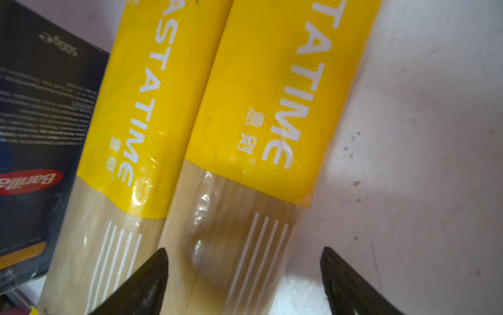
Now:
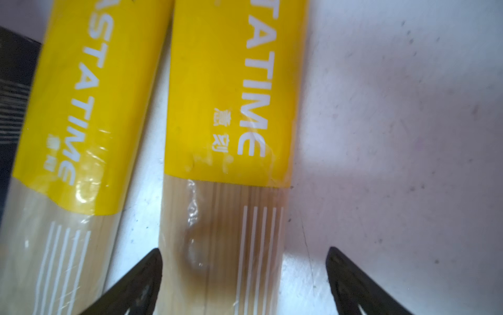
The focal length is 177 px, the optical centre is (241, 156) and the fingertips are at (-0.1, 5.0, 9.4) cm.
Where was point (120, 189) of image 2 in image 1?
[171, 193]
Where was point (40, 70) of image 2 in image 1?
[107, 77]
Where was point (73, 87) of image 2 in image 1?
[138, 91]
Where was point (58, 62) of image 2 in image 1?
[124, 68]
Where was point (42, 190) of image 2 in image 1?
[101, 189]
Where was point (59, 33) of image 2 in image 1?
[127, 41]
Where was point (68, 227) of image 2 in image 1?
[122, 228]
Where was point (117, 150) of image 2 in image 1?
[172, 153]
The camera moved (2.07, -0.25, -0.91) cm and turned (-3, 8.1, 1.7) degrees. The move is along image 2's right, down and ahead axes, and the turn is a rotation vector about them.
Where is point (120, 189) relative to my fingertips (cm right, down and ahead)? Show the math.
Same point in image 1: (171, 193)
Lens distortion: small
With the camera's turn undone = (171, 193) rotated by (3, -8.1, -1.7) degrees = (142, 188)
Parallax in x = 142 - 120 = 22 px
Pixels from centre = 142 - 241 = -99 px
Depth = (focal length * move right - pixels from centre * move ahead) / parallax = (177 * 2.07 - (-99) * (-0.91)) / 22 = (366.39 - 90.09) / 22 = 276.3 / 22 = 12.6 cm
Right of the camera = (x - centre x) * depth / focal length = (120 - 241) * 12.6 / 177 = -8.6 cm
Down from the camera = (y - centre y) * depth / focal length = (189 - 156) * 12.6 / 177 = 2.3 cm
From the fingertips = (right, down, depth) - fingertips = (-8.6, 2.3, 12.6) - (-0.1, 5.0, 9.4) = (-8.5, -2.7, 3.2) cm
Between the fingers? no
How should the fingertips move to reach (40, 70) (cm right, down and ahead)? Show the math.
Same point in image 1: (107, 77)
Lens distortion: small, but non-square pixels can throw off triangulation
Depth ~ 11.3 cm
Right of the camera ~ -12.9 cm
Down from the camera ~ -5.2 cm
From the fingertips = (right, down, depth) - fingertips = (-12.9, -5.2, 11.3) - (-0.1, 5.0, 9.4) = (-12.8, -10.2, 1.9) cm
Between the fingers? no
